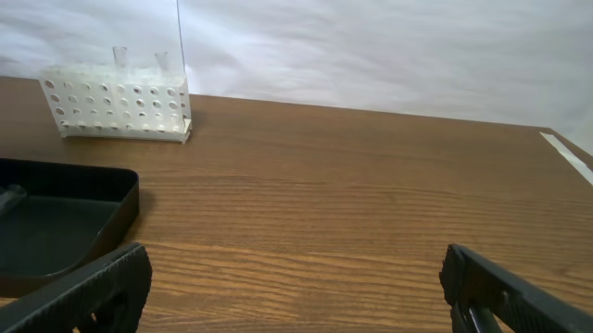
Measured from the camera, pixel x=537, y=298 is 66 millimeters away.
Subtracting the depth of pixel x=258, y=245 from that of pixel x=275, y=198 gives 64 millimeters.
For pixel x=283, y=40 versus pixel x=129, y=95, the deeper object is pixel x=283, y=40.
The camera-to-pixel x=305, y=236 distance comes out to 331 millimeters.
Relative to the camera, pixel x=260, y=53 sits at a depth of 567 millimeters.
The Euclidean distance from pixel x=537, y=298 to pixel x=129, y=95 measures 473 millimeters.
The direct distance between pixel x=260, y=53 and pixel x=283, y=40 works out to 49 millimeters.
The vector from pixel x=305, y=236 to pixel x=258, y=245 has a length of 52 millimeters.
